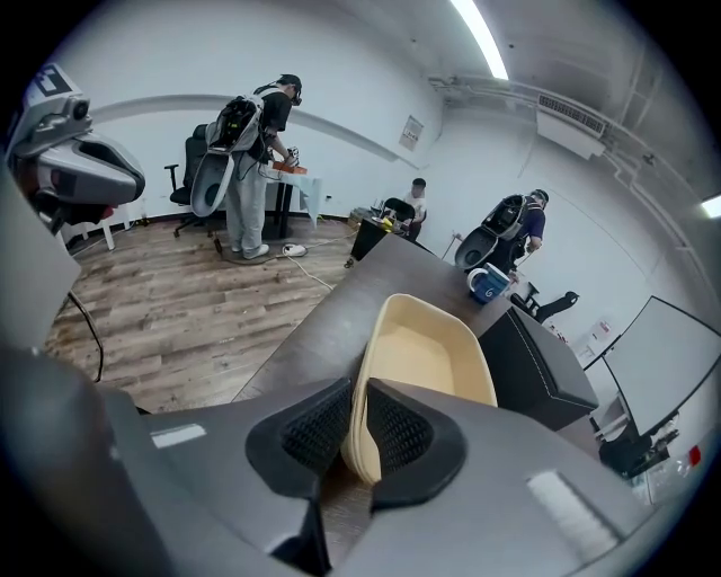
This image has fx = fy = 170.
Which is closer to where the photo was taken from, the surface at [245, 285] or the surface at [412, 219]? The surface at [245, 285]
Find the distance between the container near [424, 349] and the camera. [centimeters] Around 16.7 centimeters
